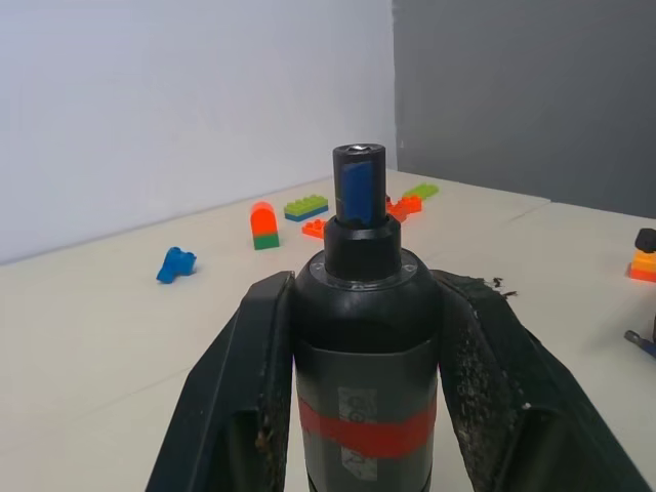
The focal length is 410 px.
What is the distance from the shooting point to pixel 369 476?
8.8 cm

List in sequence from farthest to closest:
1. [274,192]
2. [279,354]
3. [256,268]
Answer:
[274,192], [256,268], [279,354]

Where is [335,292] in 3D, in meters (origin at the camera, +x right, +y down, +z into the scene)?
(0.002, 0.009, 0.081)

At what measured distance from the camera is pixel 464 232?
0.50 meters

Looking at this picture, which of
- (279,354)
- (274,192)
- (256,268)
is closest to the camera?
(279,354)

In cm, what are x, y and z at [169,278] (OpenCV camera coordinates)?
(-16.8, 3.2, 43.4)

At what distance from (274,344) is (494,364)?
0.04 meters

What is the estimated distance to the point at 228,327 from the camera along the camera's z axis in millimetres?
74

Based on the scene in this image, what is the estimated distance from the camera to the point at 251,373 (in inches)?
2.49

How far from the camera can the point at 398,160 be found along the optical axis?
35.44 inches

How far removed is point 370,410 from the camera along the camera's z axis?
0.271 feet

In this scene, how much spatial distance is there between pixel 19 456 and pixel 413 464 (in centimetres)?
26.5

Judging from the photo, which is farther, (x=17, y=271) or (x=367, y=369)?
(x=17, y=271)

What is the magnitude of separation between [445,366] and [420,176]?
714mm

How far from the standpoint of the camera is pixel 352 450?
87 mm

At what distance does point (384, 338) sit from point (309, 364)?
0.73 inches

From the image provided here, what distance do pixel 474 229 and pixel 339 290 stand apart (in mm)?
463

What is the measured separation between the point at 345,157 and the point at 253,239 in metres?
0.43

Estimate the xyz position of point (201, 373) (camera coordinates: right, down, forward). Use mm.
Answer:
(-20, 20, 66)

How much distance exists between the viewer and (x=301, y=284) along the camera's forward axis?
0.286 feet

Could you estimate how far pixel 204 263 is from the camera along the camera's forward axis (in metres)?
0.47

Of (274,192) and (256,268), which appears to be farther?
(274,192)
